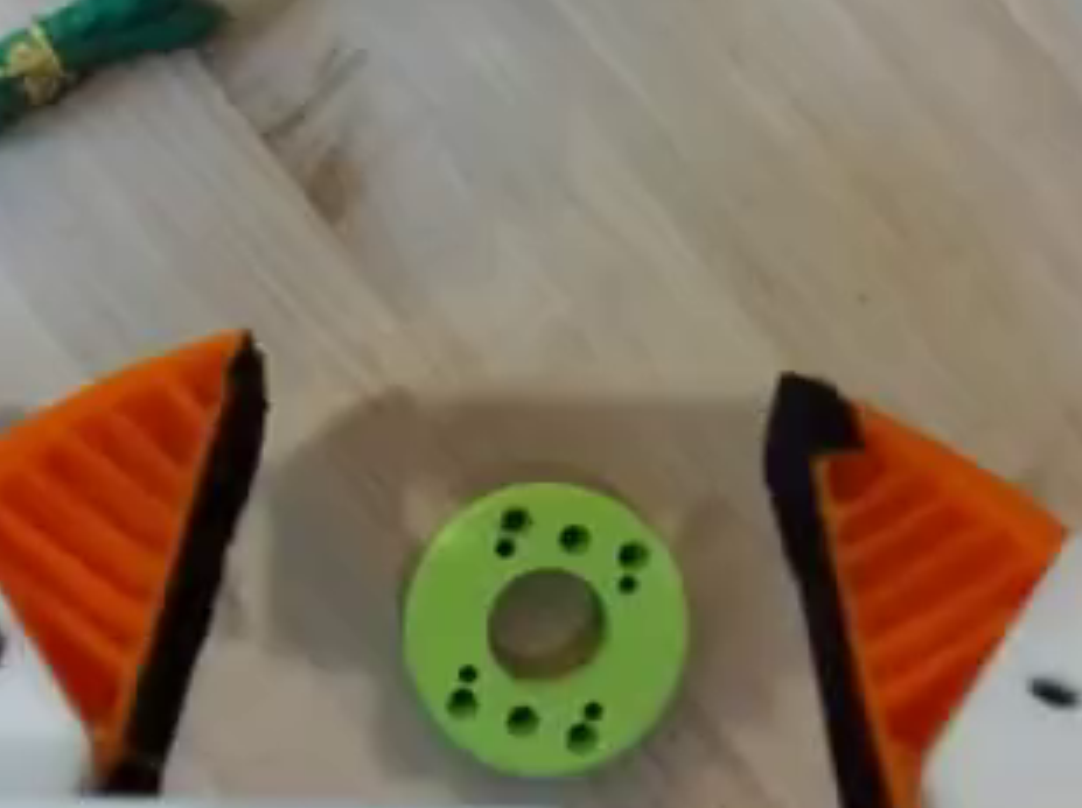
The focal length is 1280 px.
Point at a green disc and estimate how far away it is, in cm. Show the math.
Position in the image: (548, 725)
Edges: (546, 484), (546, 774)
Size in the image = 774 - 484 = 290 px
Actual size ~ 8.8 cm
Distance = focal length * actual size / size in the image = 1280 * 8.8 / 290 = 38.8 cm
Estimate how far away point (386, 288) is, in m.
0.419
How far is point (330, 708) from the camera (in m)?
0.407
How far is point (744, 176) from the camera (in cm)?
42.8
